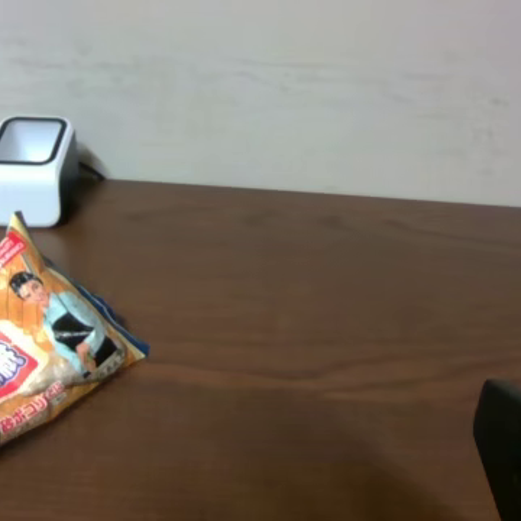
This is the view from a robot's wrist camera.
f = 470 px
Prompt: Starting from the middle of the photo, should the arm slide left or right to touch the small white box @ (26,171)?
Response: left

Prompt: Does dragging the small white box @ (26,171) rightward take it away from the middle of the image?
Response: no

